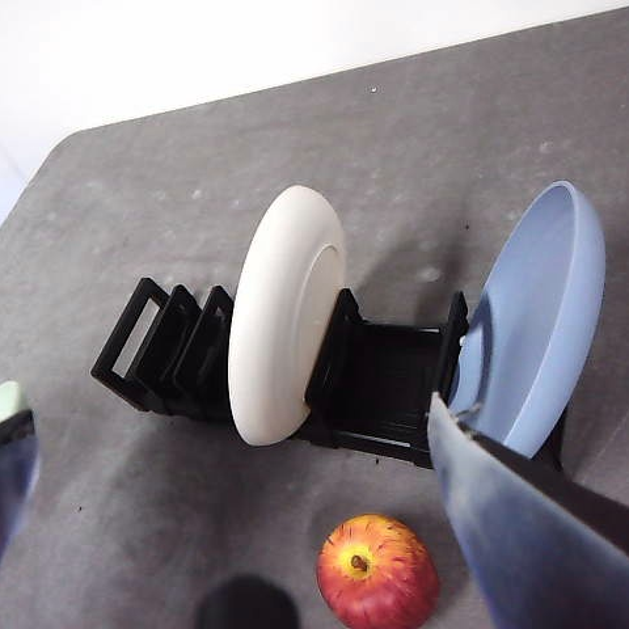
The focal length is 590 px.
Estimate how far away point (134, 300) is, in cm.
61.2
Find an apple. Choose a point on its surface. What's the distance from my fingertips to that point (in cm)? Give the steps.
Where the fingertips would meet: at (238, 426), depth ≈ 13.4 cm
Apple: at (375, 570), depth ≈ 36.3 cm
Forward = object depth − fingertip depth = 36.3 − 13.4 = 22.9 cm
Right of the fingertips ≈ 8.4 cm
Down from the fingertips ≈ 13.2 cm
Total distance = √(forward² + right² + down²) = √(22.9² + 8.4² + 13.2²) = 27.7 cm
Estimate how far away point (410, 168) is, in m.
0.634
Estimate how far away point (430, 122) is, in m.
0.660
